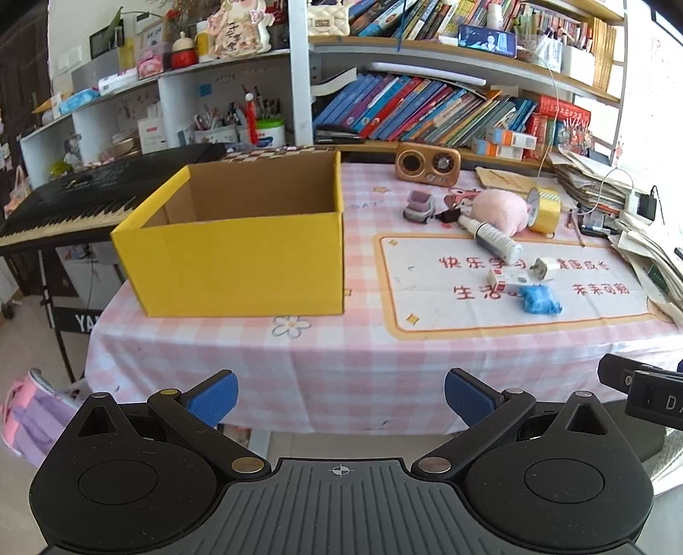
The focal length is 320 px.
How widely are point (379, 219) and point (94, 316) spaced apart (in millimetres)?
1034

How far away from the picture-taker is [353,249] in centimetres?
43.9

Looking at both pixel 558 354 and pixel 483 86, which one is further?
pixel 483 86

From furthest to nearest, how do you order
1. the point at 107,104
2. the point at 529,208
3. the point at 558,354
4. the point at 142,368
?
1. the point at 107,104
2. the point at 529,208
3. the point at 142,368
4. the point at 558,354

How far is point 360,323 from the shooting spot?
0.331 meters

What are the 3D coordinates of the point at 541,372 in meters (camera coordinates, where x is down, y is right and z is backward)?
(0.092, 0.238, -0.321)

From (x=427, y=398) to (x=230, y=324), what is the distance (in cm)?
23.6

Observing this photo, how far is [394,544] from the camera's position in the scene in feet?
0.129

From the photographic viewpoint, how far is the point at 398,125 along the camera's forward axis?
2.519 feet

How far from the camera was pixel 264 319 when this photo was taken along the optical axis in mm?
334

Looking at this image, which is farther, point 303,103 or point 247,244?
point 303,103

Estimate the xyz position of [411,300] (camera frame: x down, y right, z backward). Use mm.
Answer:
(6, 78, -359)

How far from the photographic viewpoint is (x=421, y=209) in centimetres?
48.5

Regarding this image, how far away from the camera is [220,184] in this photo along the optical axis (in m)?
0.444

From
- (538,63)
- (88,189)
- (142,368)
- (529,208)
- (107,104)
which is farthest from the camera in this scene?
(107,104)

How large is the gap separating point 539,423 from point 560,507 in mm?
42

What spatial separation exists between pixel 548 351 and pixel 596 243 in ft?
1.209

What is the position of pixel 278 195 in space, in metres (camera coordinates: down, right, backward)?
(-0.151, -0.097, -0.462)

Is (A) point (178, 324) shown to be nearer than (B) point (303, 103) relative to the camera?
Yes

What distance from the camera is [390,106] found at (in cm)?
73.5

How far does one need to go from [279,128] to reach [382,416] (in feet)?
2.492

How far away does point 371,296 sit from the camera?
1.198 feet

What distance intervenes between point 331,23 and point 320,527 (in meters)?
0.836
